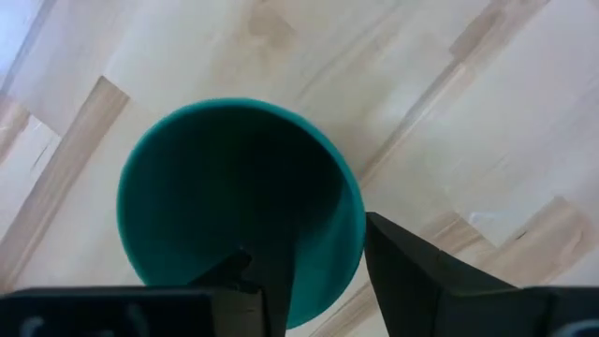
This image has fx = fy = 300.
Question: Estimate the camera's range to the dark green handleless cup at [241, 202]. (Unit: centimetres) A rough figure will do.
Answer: Approximately 17 cm

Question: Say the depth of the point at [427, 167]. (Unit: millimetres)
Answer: Approximately 186 mm

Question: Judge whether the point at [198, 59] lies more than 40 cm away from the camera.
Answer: No

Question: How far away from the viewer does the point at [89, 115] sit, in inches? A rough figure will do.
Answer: Approximately 8 in

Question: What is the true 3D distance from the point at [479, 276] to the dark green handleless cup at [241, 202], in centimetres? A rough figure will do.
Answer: Approximately 13 cm

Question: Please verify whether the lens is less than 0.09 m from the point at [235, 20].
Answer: No

